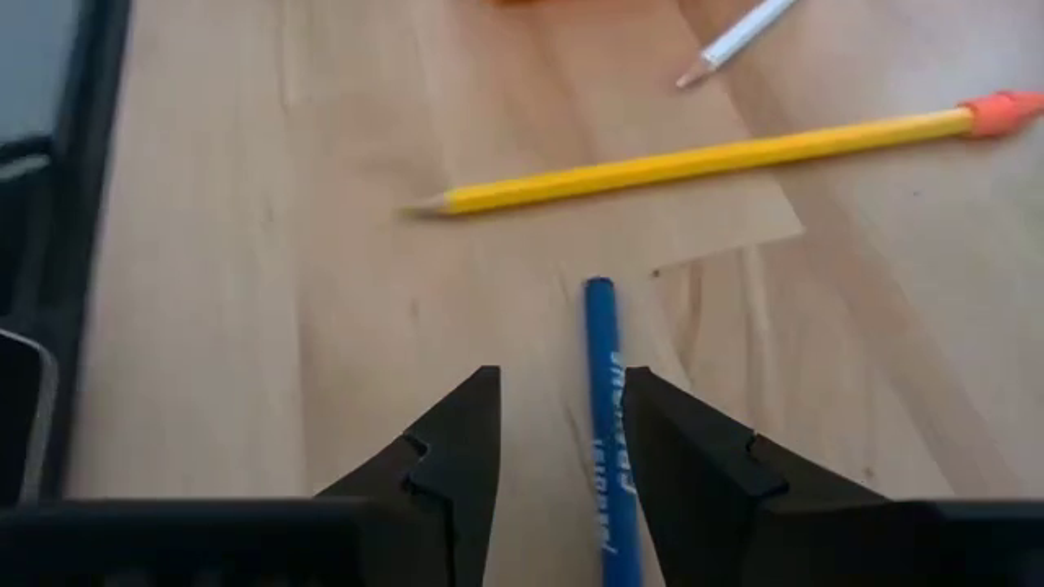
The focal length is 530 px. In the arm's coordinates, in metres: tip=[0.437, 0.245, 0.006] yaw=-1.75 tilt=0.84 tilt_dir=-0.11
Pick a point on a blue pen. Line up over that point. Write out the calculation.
Blue pen: at (607, 406)
Where the gripper would land: (572, 407)
Error right in the picture ≈ 0.008 m
Error up in the picture ≈ -0.001 m
Picture right, in the arm's axes = (cos(yaw), sin(yaw)) = (cos(-1.75), sin(-1.75)) = (-0.178, -0.984)
Picture up, in the arm's axes = (-sin(yaw), cos(yaw)) = (0.984, -0.178)
Move = error right × picture right + error up × picture up = 0.008 × (-0.178, -0.984) + (-0.001) × (0.984, -0.178) = (-0.002, -0.008) m
New position = tip + move = (0.437, 0.245) + (-0.002, -0.008) = (0.435, 0.237) m
Length of the move = √((-0.002)² + (-0.008)²) = 0.008 m
Lined up before the move (within 0.02 m)? 0.008 < 0.02, so yes
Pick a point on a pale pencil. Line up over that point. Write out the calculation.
Pale pencil: at (736, 38)
Where the gripper would land: (572, 407)
Error right in the picture ≈ 0.058 m
Error up in the picture ≈ 0.117 m
Picture right, in the arm's axes = (cos(yaw), sin(yaw)) = (cos(-1.75), sin(-1.75)) = (-0.178, -0.984)
Picture up, in the arm's axes = (-sin(yaw), cos(yaw)) = (0.984, -0.178)
Move = error right × picture right + error up × picture up = 0.058 × (-0.178, -0.984) + 0.117 × (0.984, -0.178) = (0.105, -0.078) m
New position = tip + move = (0.437, 0.245) + (0.105, -0.078) = (0.542, 0.167) m
Length of the move = √(0.105² + (-0.078)²) = 0.131 m
Lined up before the move (within 0.02 m)? 0.131 ≥ 0.02, so no
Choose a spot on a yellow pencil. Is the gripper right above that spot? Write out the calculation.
Yellow pencil: at (702, 158)
Where the gripper would land: (572, 407)
Error right in the picture ≈ 0.039 m
Error up in the picture ≈ 0.068 m
Picture right, in the arm's axes = (cos(yaw), sin(yaw)) = (cos(-1.75), sin(-1.75)) = (-0.178, -0.984)
Picture up, in the arm's axes = (-sin(yaw), cos(yaw)) = (0.984, -0.178)
Move = error right × picture right + error up × picture up = 0.039 × (-0.178, -0.984) + 0.068 × (0.984, -0.178) = (0.060, -0.050) m
New position = tip + move = (0.437, 0.245) + (0.060, -0.050) = (0.497, 0.195) m
Length of the move = √(0.060² + (-0.050)²) = 0.078 m
Lined up (within 0.02 m)? 0.078 ≥ 0.02, so no
